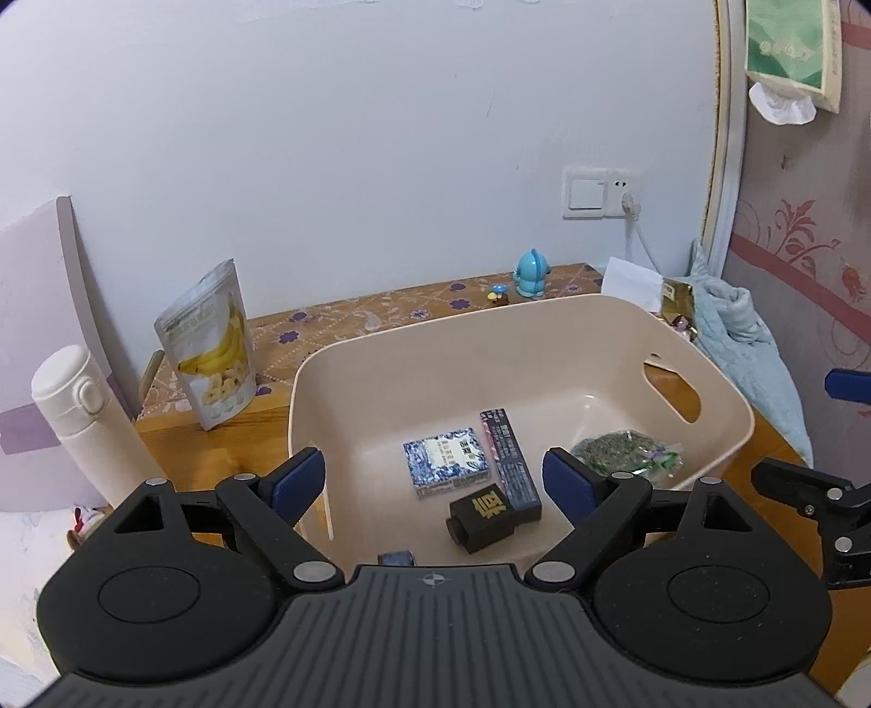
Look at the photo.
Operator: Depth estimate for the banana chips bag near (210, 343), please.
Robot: About 37.6 centimetres
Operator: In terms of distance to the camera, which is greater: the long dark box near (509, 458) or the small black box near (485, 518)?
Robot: The long dark box
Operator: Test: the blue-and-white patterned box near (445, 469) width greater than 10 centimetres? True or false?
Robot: False
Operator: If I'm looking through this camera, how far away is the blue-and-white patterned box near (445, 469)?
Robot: About 32.4 centimetres
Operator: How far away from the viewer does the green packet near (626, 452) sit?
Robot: About 27.6 centimetres
